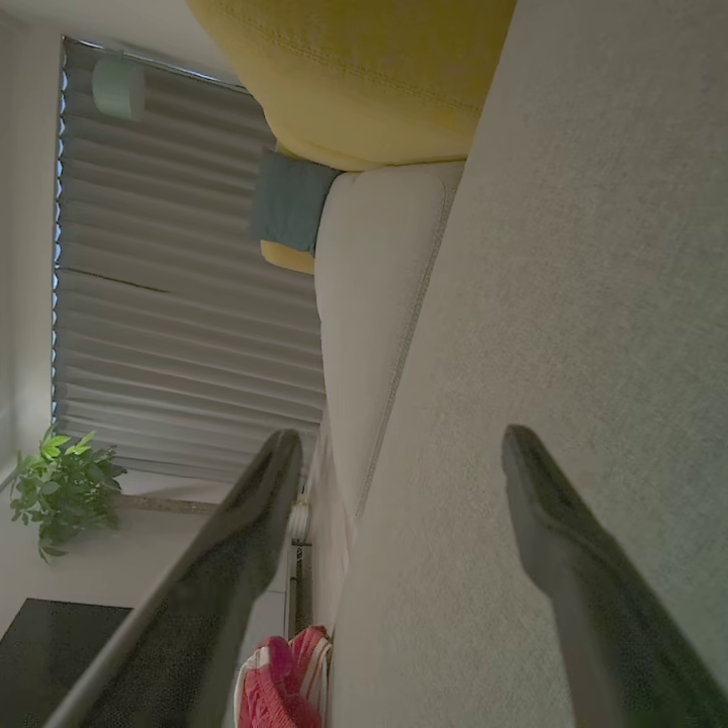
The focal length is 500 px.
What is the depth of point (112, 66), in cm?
261.3
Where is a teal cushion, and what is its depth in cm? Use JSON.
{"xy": [293, 183], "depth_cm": 260.4}
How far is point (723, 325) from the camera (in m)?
0.136
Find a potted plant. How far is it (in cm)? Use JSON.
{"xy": [64, 491], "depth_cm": 320.2}
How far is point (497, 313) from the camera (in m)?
0.258
